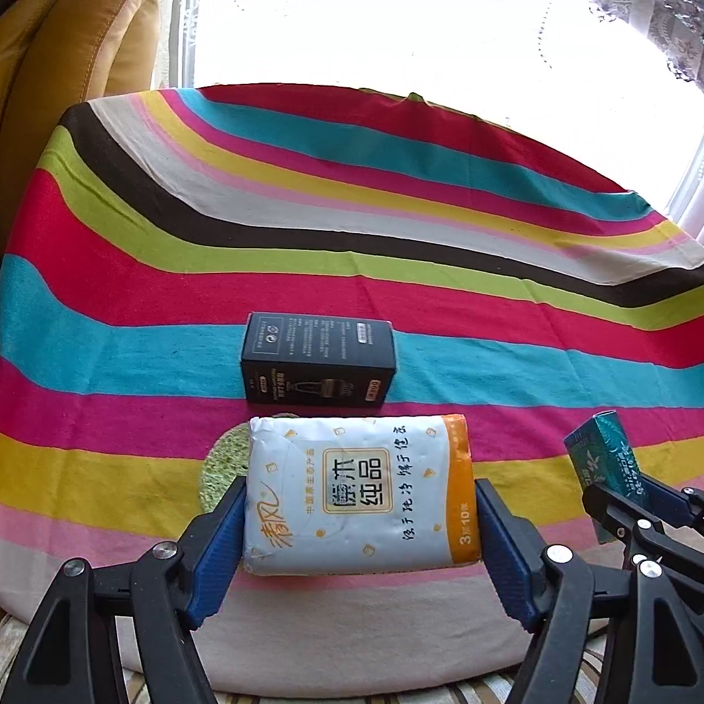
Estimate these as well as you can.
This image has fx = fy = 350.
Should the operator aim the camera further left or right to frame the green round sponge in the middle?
left
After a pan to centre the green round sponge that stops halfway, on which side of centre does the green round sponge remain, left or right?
left
